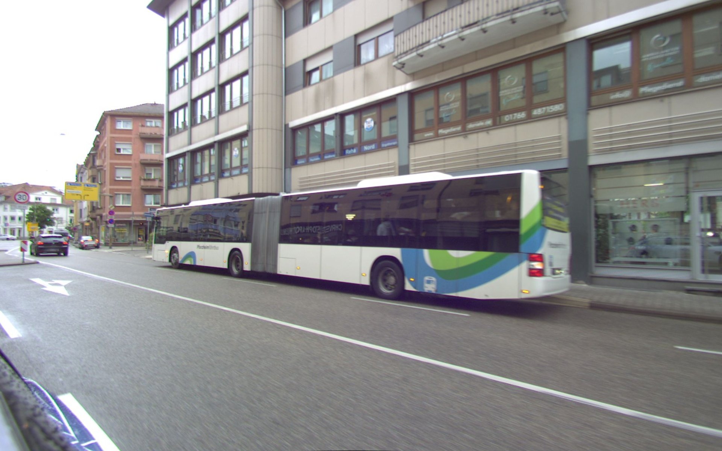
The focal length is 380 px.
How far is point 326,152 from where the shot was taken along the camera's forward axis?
17.9 metres

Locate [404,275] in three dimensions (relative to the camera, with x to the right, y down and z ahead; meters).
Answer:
(1.11, 1.13, 8.55)

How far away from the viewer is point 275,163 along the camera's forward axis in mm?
19517

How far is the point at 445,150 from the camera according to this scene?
13.5 metres

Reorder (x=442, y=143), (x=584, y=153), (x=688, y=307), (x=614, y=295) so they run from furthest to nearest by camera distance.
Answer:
(x=442, y=143)
(x=584, y=153)
(x=614, y=295)
(x=688, y=307)

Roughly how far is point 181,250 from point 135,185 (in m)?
38.4

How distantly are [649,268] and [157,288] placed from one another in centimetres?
1315

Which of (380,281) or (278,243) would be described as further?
(278,243)

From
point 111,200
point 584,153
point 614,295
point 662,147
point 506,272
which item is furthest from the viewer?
point 111,200

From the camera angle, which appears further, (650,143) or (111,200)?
(111,200)

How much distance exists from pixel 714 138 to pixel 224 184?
20.4 m

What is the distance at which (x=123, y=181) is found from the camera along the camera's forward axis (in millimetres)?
47914

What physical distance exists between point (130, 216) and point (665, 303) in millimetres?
53209

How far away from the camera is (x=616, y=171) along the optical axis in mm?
10423

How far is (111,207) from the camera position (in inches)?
1871

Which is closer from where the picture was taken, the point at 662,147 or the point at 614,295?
the point at 614,295

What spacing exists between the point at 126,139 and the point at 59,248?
2869cm

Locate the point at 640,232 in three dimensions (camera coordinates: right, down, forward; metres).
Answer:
(7.96, 0.21, 10.45)

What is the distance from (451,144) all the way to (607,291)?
21.6ft

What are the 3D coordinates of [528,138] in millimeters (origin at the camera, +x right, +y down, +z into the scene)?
(5335, -2559, 11563)

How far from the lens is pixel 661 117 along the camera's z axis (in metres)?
9.42

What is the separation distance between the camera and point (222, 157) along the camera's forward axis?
874 inches

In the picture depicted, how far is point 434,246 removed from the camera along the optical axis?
7.98 meters
